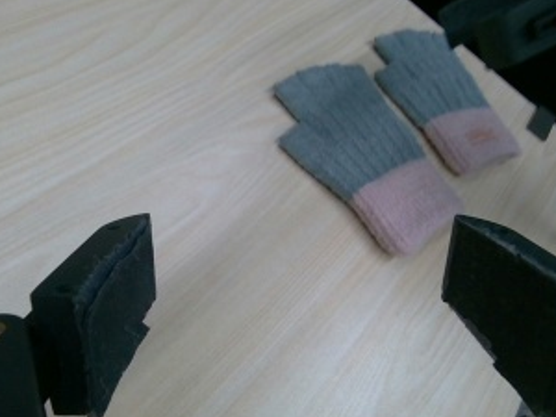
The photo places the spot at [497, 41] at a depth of 177 millimetres.
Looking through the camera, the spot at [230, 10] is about 335 millimetres away.
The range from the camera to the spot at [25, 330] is 63 millimetres.
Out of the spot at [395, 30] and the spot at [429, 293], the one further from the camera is the spot at [395, 30].
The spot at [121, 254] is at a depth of 81 millimetres.
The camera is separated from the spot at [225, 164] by 265 millimetres.
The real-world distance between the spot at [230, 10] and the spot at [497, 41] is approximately 228 millimetres.
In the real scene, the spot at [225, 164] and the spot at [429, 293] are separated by 160 millimetres, point to point.
